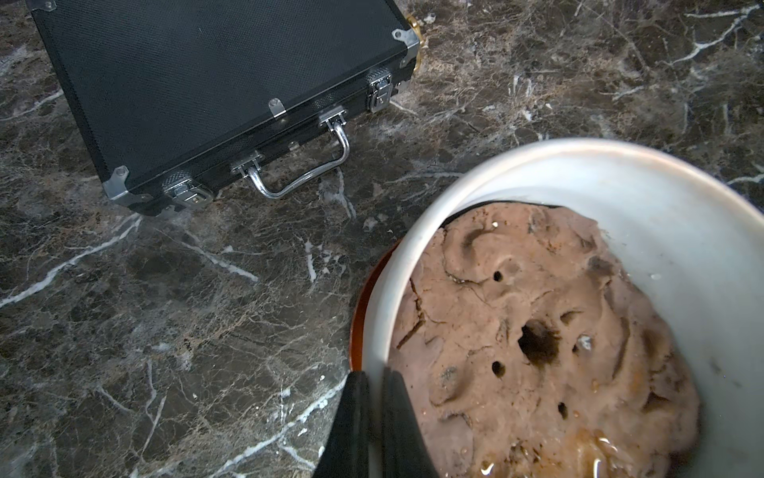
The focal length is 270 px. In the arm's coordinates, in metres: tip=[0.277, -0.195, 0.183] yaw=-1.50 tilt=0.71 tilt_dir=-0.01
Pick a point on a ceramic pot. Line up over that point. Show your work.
Ceramic pot: at (578, 162)
Spot straight below the gripper: (363, 331)
Offset right in the image ~ 0.092 m
Offset up in the image ~ 0.083 m
Image right, in the arm's axes = (cos(yaw), sin(yaw)) = (cos(-1.50), sin(-1.50)) = (0.071, -0.997)
Image up, in the arm's axes = (-sin(yaw), cos(yaw)) = (0.997, 0.071)
Move = offset right * image right + offset up * image up = 0.092 * (0.071, -0.997) + 0.083 * (0.997, 0.071) = (0.089, -0.086) m
New position = tip + move = (0.277, -0.195) + (0.089, -0.086) = (0.366, -0.281) m
Length of the move = sqrt(0.089**2 + (-0.086)**2) = 0.124 m
Lined up before moving (within 0.02 m)? 0.124 >= 0.02, so no
